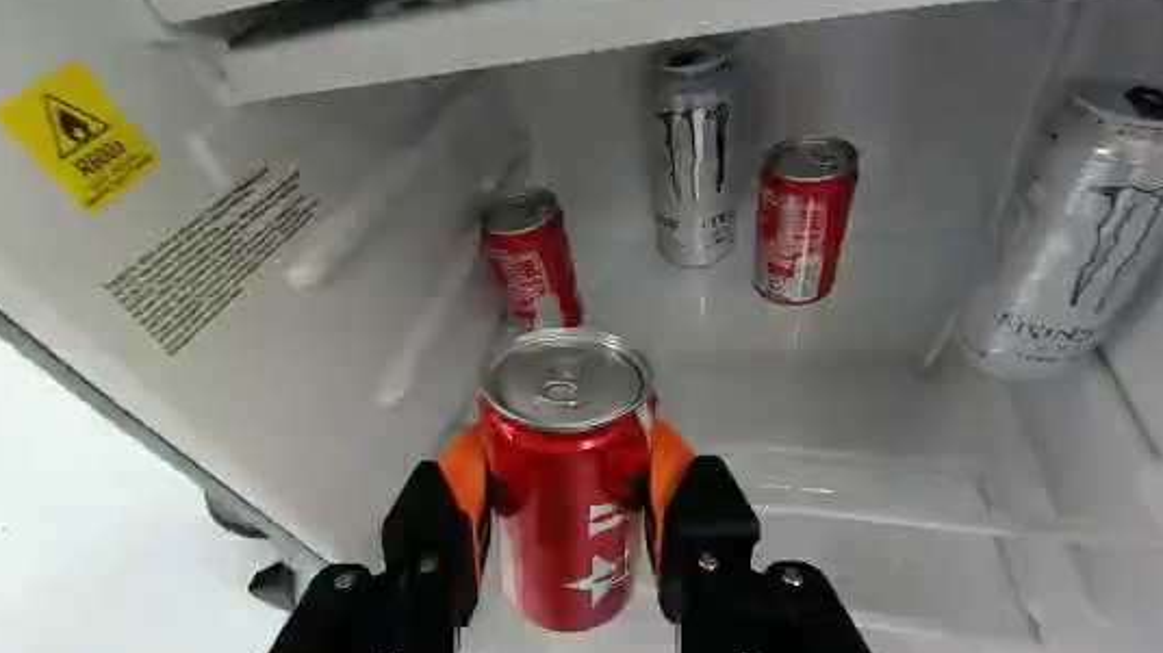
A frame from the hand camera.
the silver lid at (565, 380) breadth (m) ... 0.055
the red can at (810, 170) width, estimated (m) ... 0.054
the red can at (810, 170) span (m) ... 0.113
